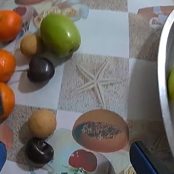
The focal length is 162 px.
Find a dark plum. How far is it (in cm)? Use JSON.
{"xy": [41, 72], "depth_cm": 14.8}
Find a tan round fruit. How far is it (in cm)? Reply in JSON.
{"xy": [30, 45], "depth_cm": 15.3}
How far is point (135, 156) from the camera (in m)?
0.098
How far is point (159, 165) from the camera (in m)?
0.075
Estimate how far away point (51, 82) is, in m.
0.162
